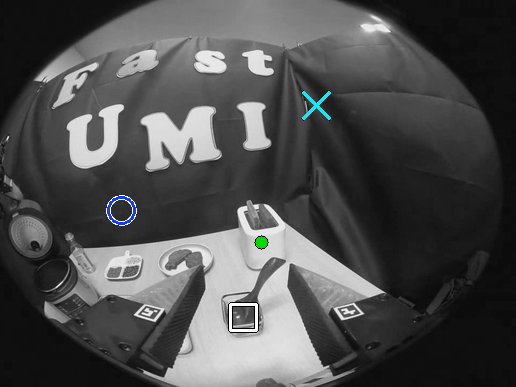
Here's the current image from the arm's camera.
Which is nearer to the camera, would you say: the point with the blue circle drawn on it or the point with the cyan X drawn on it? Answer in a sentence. The point with the blue circle drawn on it, it seems.
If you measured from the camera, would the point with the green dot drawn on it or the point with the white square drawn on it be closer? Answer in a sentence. It's the point with the white square drawn on it.
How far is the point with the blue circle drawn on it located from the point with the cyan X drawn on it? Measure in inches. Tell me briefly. approx 47.9 inches
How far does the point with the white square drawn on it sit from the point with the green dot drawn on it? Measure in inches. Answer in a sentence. The distance is about 9.5 inches.
